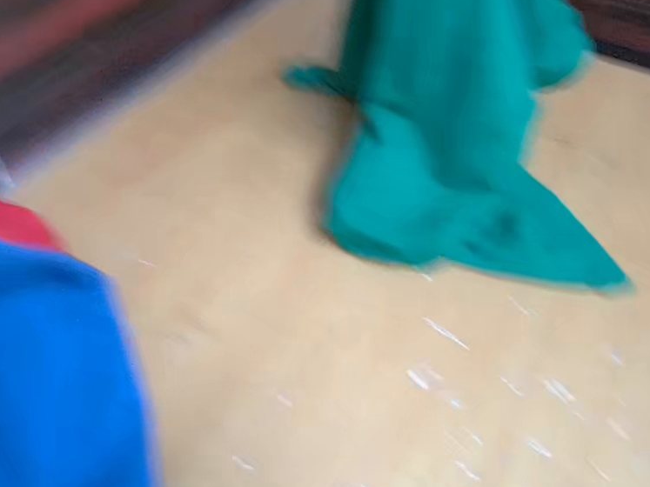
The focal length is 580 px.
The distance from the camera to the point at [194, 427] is 14.2 inches.
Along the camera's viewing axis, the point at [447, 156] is 19.3 inches out.
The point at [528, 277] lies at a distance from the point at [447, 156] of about 4.5 inches.
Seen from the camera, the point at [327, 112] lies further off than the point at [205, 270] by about 5.1 inches.
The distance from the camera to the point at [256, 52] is 25.2 inches.
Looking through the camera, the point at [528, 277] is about 17.3 inches away.
